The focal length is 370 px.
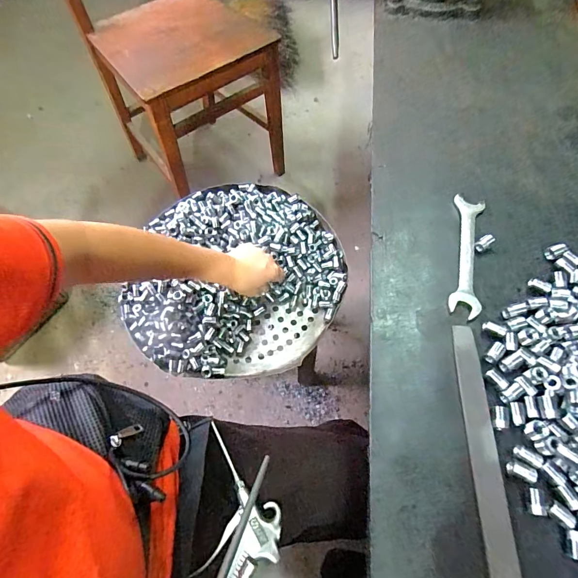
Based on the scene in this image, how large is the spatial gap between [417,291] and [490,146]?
0.902 ft

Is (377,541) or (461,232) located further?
(461,232)

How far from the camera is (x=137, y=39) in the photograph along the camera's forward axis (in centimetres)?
96.2

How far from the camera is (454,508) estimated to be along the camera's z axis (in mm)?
320

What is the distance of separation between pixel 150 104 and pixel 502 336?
32.62 inches

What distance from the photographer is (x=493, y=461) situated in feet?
1.103

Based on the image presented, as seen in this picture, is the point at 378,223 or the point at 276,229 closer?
the point at 378,223

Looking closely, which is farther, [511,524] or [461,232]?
[461,232]

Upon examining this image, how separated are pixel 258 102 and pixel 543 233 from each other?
3.396ft

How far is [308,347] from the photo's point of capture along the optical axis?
616 mm

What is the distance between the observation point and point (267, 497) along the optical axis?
426mm

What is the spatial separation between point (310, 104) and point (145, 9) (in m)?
0.715

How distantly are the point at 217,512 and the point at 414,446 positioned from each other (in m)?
0.223

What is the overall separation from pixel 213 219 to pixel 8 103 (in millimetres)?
1522

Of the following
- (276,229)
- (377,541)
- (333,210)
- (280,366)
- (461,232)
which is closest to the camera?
(377,541)

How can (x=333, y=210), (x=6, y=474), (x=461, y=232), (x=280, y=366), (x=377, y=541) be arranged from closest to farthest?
1. (x=6, y=474)
2. (x=377, y=541)
3. (x=461, y=232)
4. (x=280, y=366)
5. (x=333, y=210)

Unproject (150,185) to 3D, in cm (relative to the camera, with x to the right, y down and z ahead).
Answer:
(-47.7, -35.7, 128.1)

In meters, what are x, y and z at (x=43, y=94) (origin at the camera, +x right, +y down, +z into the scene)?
(-1.063, -0.843, 1.612)

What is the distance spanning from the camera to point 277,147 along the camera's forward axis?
1.219 meters

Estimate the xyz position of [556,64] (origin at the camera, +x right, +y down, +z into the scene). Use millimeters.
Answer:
(464, -390, 645)

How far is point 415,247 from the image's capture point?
0.455m

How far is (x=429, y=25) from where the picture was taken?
69.4cm

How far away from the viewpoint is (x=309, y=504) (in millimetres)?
437
